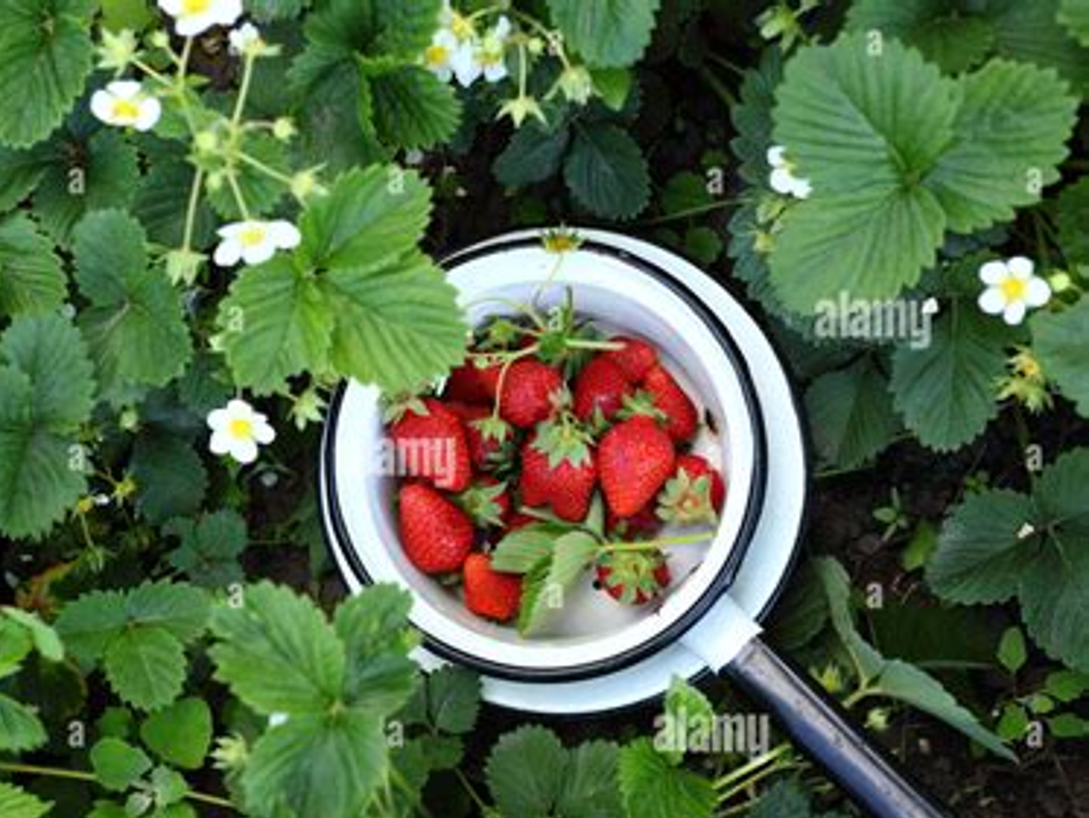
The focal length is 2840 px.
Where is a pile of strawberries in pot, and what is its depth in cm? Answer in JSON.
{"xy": [550, 465], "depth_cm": 108.0}
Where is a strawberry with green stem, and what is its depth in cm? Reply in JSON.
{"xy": [559, 468], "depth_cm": 108.1}
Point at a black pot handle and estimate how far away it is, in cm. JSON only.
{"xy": [862, 769], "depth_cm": 101.2}
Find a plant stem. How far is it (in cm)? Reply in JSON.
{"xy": [80, 775], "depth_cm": 107.8}
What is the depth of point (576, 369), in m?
1.107
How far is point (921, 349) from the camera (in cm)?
105.1
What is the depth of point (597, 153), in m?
1.121
